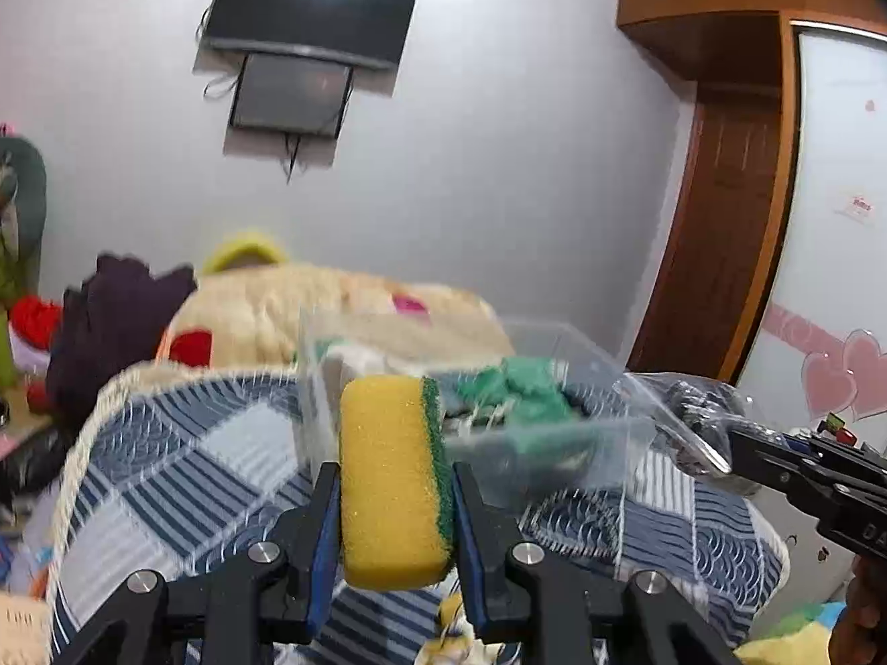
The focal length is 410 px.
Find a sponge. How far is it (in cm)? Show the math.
Location: (395, 475)
Edges: (341, 483), (450, 482)
Apparent size = √((450 − 341)² + (483 − 482)²) = 109 px
Physical size ≈ 3.0 cm
Distance = focal length × physical size / apparent size = 410 × 3.0 / 109 = 11.3 cm
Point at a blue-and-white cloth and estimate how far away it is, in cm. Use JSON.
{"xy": [190, 472], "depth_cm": 24.5}
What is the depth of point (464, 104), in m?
1.407
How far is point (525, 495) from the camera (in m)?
0.256
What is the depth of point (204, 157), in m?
1.236
